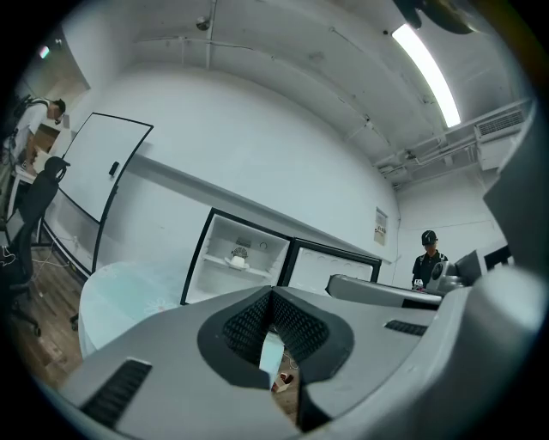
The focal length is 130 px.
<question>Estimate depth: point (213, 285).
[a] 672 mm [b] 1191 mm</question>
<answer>a</answer>
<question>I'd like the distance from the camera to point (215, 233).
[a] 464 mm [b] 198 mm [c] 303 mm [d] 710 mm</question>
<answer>d</answer>
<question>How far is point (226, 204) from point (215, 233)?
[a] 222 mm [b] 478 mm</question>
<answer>b</answer>
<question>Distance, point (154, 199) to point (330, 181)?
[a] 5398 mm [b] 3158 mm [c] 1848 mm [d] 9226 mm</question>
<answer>c</answer>
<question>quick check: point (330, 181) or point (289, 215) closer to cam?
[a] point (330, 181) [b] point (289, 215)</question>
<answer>b</answer>
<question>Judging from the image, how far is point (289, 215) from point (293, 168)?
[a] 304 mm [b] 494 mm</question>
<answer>b</answer>
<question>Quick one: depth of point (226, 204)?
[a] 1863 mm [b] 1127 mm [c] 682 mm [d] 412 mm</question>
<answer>b</answer>
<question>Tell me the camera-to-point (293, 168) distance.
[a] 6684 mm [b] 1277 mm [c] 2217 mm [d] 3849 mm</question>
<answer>b</answer>
